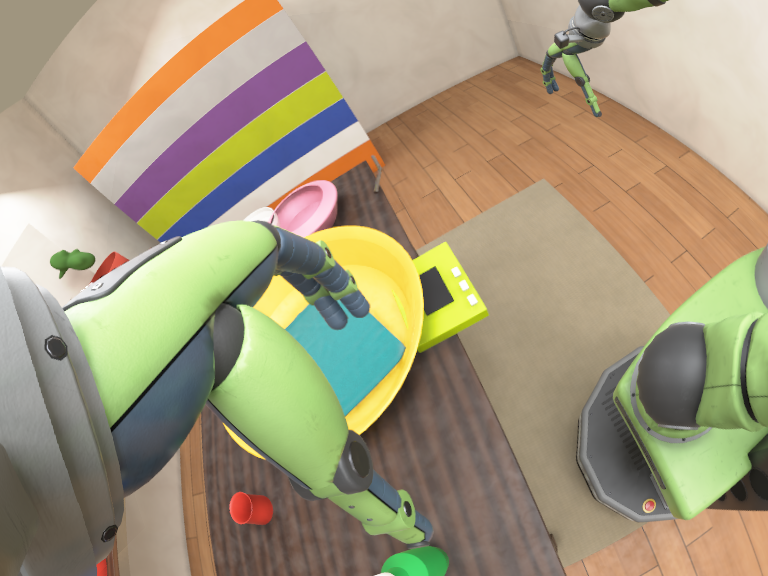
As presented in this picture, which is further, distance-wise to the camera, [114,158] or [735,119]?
[114,158]

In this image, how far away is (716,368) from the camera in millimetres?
209

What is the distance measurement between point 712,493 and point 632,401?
0.214m

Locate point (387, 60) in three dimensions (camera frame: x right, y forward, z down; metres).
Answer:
(0.031, 2.686, -2.010)

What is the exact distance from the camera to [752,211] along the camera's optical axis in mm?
1150

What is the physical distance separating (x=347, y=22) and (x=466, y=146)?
147.1cm

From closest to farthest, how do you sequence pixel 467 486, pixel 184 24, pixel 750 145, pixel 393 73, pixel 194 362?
1. pixel 194 362
2. pixel 467 486
3. pixel 750 145
4. pixel 184 24
5. pixel 393 73

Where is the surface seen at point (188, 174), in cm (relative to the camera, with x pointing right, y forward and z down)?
(-145.1, 226.0, -84.2)

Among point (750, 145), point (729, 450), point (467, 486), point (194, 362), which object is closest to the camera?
point (194, 362)

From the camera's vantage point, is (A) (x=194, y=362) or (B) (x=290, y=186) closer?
(A) (x=194, y=362)

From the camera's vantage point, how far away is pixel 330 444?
8.9cm

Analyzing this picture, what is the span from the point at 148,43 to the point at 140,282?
10.757 ft

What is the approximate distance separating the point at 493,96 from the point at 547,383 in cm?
242.8

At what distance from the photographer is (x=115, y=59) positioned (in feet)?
6.178

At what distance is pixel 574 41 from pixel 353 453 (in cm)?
60.4

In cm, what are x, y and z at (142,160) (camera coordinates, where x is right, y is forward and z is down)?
(-175.5, 204.1, -92.6)

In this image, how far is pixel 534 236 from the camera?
1759 millimetres

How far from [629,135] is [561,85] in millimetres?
882

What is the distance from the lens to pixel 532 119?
2.267m

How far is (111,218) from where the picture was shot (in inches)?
98.02

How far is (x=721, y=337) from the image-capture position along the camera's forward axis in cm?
21.0

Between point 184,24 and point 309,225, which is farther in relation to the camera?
point 184,24

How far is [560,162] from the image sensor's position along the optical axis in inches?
76.52
